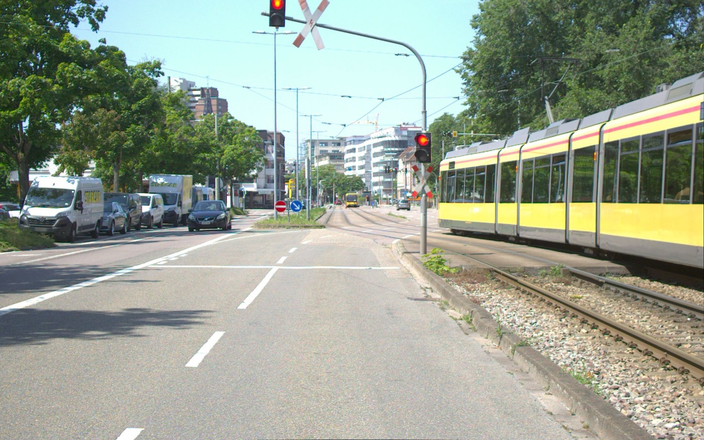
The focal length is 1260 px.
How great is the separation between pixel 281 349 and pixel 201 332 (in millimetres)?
1781

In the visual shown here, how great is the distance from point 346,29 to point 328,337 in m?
17.9

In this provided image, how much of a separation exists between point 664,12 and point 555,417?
2473 inches

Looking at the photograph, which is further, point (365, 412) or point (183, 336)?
point (183, 336)

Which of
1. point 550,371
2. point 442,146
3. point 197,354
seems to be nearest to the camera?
point 550,371

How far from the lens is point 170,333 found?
1419 cm

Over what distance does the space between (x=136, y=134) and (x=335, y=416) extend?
185 feet

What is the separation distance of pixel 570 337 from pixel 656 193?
936 centimetres

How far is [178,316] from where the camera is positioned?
1620 cm

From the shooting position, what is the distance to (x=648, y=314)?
56.5ft

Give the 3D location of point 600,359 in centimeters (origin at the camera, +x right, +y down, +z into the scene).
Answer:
(242, 138, 1211)

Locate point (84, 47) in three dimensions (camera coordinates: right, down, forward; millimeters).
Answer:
(-10416, -6556, 49432)

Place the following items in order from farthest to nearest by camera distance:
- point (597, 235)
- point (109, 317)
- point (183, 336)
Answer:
point (597, 235) → point (109, 317) → point (183, 336)

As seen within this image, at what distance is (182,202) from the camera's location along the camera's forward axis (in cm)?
7532

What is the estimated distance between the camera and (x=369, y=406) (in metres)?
9.34

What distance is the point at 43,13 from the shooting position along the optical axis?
5092 centimetres

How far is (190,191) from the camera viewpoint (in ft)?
250

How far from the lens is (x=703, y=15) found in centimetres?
7387

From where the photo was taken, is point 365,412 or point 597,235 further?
point 597,235

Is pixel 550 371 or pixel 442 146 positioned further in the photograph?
pixel 442 146

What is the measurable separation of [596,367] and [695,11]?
6372 centimetres

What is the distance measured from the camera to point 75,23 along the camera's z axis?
52278 mm

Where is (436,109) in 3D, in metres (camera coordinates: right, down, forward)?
(2.12, -2.60, 30.89)
